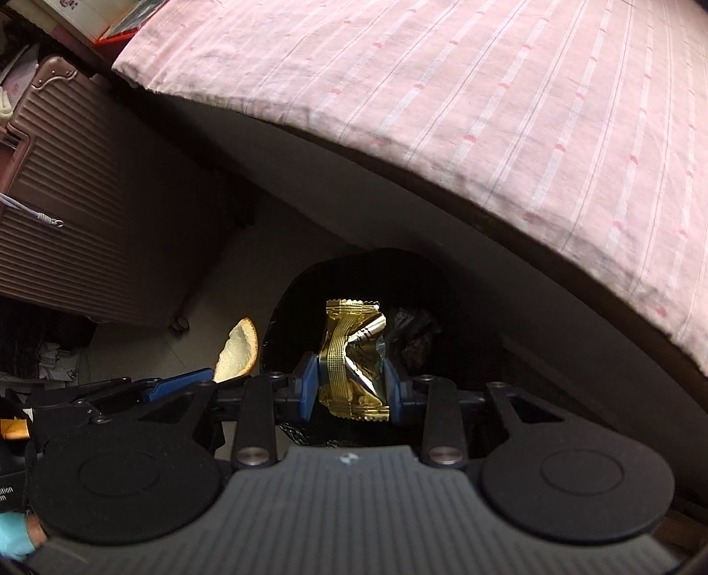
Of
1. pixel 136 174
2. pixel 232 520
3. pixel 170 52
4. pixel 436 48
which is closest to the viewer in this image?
pixel 232 520

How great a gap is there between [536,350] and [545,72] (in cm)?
47.5

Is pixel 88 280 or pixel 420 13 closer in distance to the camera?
pixel 420 13

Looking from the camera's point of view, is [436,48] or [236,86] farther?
[236,86]

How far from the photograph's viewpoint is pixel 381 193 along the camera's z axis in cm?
35.0

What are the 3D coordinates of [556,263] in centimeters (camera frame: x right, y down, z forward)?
(10.4, -0.9, 14.5)

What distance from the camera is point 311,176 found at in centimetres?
45.9

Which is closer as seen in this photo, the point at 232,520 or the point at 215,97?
the point at 232,520

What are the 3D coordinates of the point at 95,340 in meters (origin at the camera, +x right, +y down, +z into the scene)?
(-1.129, 0.262, 1.126)

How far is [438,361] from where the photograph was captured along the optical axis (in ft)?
1.630

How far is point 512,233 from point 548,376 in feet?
1.965

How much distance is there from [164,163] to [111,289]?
13.12 inches

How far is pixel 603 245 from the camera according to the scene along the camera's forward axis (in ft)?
0.407

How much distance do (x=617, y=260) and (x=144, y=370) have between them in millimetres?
1280

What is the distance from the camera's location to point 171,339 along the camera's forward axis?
0.979 meters

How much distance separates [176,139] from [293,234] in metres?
0.421

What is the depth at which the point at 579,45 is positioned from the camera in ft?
0.473

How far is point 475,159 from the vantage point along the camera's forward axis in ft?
0.493

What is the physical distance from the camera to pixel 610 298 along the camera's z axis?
12.8 centimetres

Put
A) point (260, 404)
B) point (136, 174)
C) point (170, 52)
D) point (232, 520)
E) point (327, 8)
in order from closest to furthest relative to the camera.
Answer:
point (232, 520)
point (260, 404)
point (327, 8)
point (170, 52)
point (136, 174)

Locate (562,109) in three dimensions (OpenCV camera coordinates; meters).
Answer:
(0.122, -0.099, 0.142)

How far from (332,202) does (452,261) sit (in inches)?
8.92

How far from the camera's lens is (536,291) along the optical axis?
28.7cm
